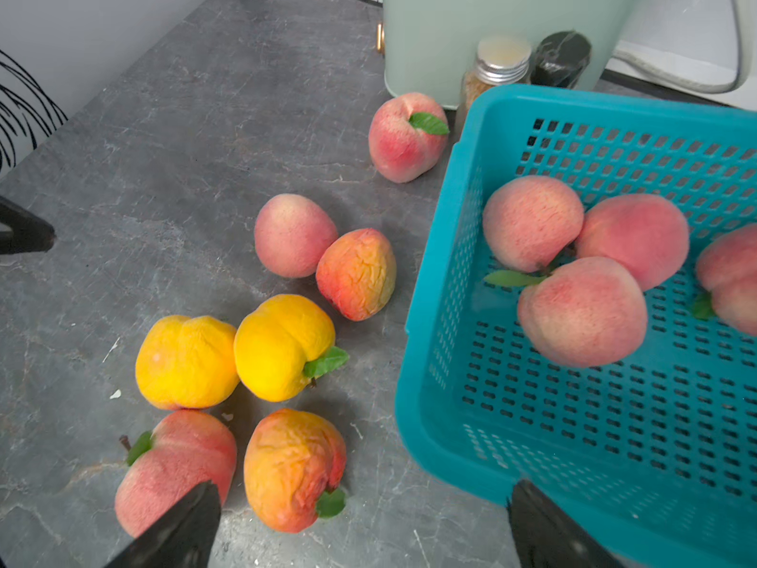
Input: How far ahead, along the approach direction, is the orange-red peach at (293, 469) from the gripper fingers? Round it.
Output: 7 cm
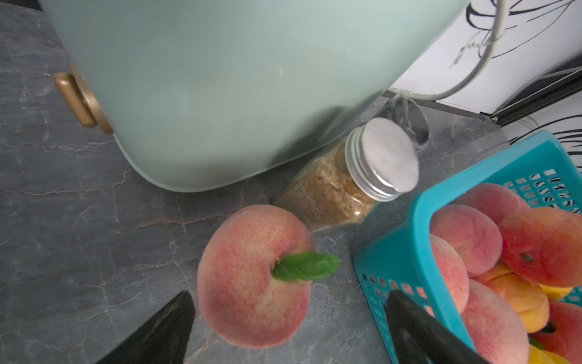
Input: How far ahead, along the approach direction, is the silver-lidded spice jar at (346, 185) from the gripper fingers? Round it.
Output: 4 cm
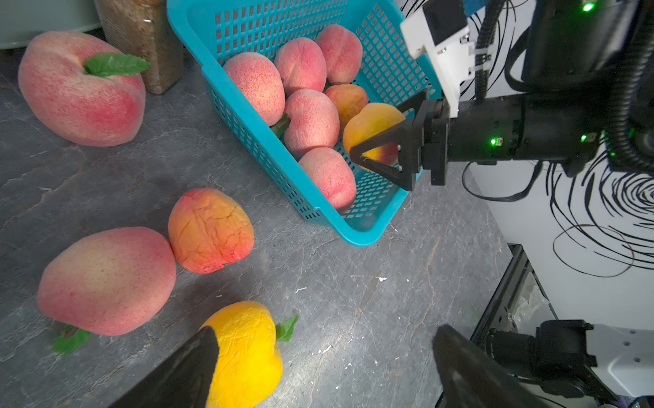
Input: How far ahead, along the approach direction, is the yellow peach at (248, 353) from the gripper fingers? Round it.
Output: 5 cm
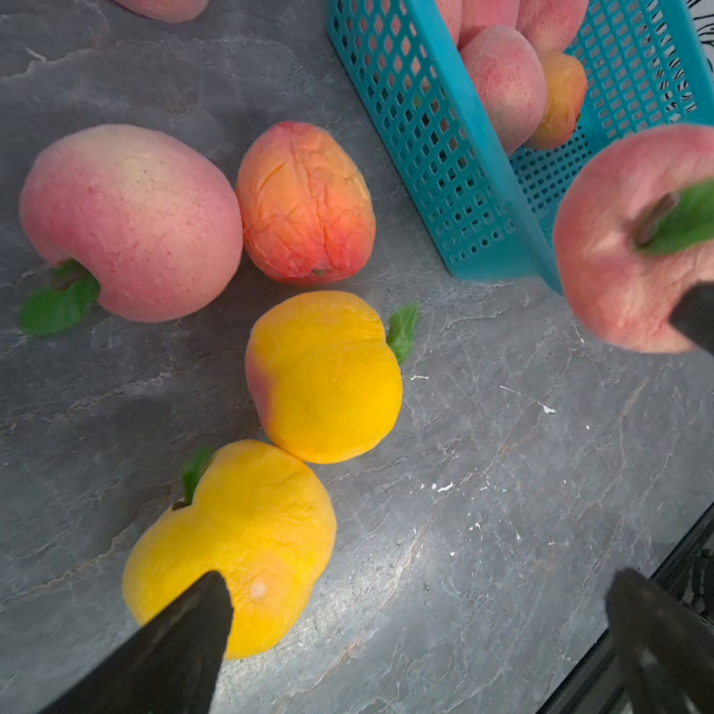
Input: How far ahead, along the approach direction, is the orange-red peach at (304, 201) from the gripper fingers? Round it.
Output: 13 cm
